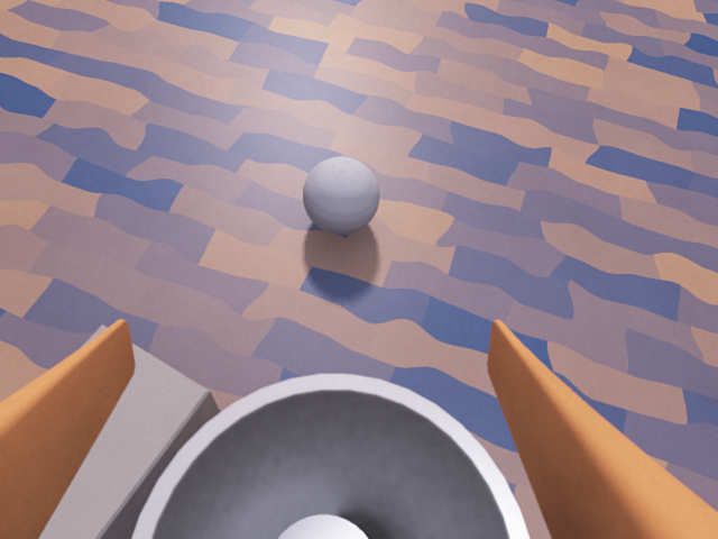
<question>Which one is deeper in the image, the block at (131,451) or the ball at (341,195)?
A: the ball
B: the block</question>
<answer>A</answer>
<question>What's the camera depth reading for the spot at (689,21)?
A: 37 centimetres
B: 20 centimetres</question>
<answer>A</answer>
<question>From the camera's viewpoint, is the spot at (353,81) closer in than the spot at (215,199)?
A: Yes
B: No</question>
<answer>B</answer>
<question>what depth is the spot at (92,286) at
A: 23 centimetres
B: 7 centimetres
C: 10 centimetres
D: 15 centimetres</question>
<answer>A</answer>
<question>how far is the block at (131,451) from the spot at (57,172) in real life
A: 10 centimetres
B: 25 centimetres
C: 16 centimetres
D: 40 centimetres</question>
<answer>C</answer>
<question>How far would I have to move to get from the spot at (606,115) to the ball at (341,195) in a straight line?
A: 39 centimetres
B: 19 centimetres</question>
<answer>B</answer>
<question>What's the distance to the spot at (429,276) from the camera position?
A: 38 centimetres
B: 24 centimetres</question>
<answer>B</answer>
